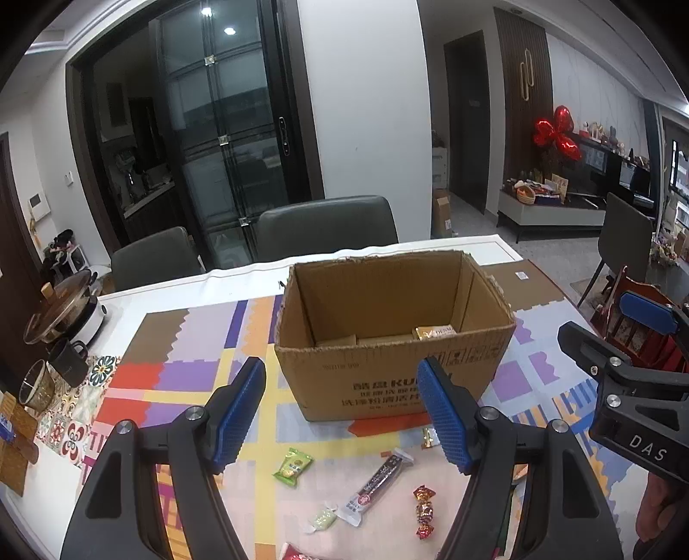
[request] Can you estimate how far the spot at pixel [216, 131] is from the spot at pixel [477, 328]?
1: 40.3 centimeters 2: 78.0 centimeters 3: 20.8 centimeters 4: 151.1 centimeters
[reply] 4
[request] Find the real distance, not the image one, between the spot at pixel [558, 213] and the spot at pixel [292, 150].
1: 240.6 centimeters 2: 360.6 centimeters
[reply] 1
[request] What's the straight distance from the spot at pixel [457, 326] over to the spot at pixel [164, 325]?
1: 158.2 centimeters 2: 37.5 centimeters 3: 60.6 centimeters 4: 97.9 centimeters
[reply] 3
